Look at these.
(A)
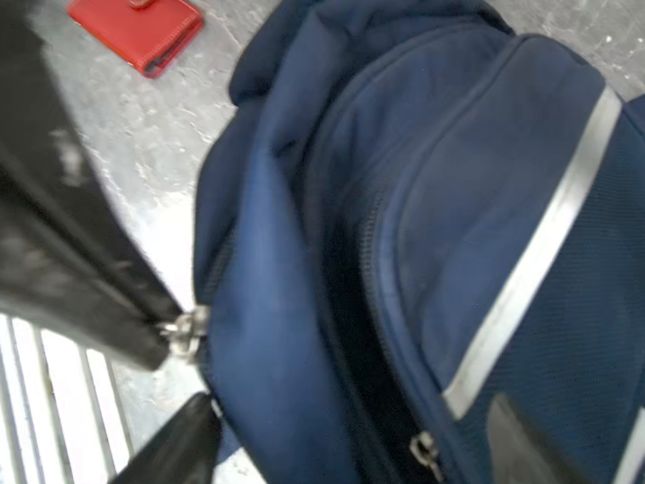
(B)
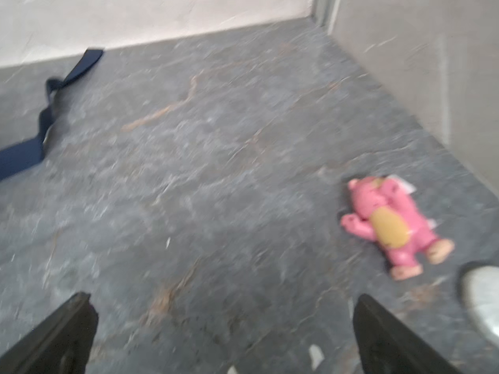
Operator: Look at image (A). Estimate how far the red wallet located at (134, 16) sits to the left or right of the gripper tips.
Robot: 0.196 m left
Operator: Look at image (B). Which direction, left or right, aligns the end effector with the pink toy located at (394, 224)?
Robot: right
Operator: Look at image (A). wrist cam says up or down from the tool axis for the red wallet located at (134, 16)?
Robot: up
